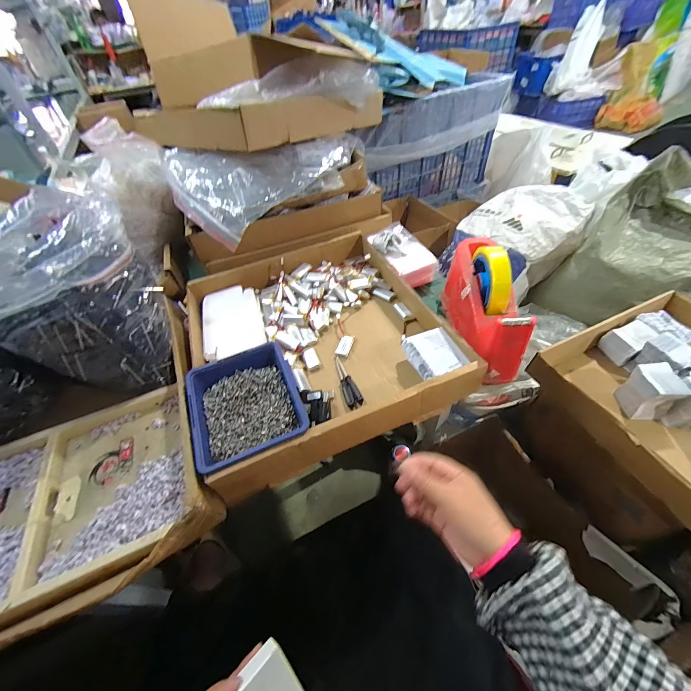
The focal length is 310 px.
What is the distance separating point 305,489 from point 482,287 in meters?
0.932

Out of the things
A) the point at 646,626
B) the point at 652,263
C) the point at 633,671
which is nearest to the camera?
the point at 633,671

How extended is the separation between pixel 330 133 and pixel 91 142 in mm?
412

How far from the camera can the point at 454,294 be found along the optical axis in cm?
46.6

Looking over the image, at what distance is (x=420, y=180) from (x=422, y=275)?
3.692 feet

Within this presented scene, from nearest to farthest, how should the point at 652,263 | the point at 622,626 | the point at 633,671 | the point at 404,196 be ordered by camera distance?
1. the point at 633,671
2. the point at 622,626
3. the point at 652,263
4. the point at 404,196

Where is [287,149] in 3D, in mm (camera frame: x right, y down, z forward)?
(-104, -354, 556)

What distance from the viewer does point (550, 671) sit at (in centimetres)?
23.5

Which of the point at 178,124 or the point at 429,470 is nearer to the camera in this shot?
the point at 429,470

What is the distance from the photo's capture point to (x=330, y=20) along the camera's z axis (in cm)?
112.3

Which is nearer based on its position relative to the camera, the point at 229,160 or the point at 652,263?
the point at 229,160

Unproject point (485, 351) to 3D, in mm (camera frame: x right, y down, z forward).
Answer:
(175, 7, 385)

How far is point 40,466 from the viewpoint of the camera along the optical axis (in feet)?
1.247

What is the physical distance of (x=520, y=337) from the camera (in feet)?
1.164

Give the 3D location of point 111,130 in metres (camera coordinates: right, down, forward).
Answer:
(-0.430, -0.396, 0.566)

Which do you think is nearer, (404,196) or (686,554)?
(686,554)

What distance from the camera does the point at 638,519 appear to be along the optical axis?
57.0cm

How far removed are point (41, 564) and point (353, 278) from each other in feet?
1.731

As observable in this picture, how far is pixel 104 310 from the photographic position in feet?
1.209

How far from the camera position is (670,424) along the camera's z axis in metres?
0.514

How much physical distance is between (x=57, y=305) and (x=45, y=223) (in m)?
0.218

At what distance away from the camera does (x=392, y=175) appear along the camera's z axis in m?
1.354

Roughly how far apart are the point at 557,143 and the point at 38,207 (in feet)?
7.820
